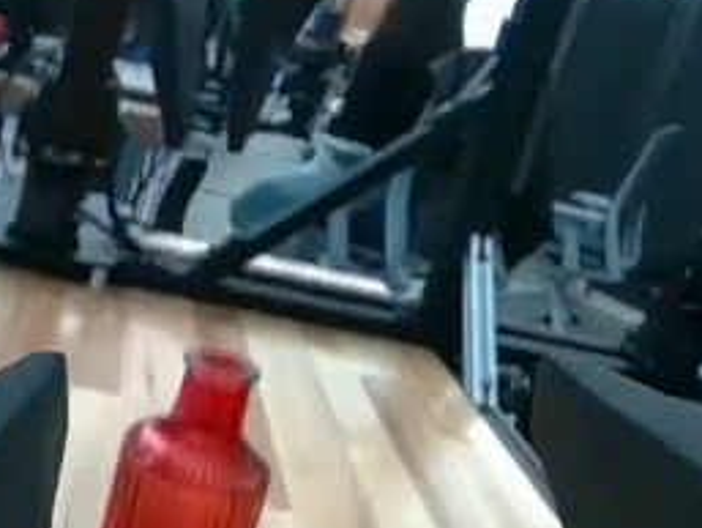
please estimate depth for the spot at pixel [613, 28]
370 centimeters
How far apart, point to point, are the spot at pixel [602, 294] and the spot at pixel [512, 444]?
337 centimeters
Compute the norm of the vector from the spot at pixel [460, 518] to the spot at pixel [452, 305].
29 centimeters
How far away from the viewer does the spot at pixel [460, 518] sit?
55 centimeters
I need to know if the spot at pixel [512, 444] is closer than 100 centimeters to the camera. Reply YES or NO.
YES
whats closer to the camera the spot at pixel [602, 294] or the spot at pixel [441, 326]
The spot at pixel [441, 326]
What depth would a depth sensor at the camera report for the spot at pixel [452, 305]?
81 centimeters
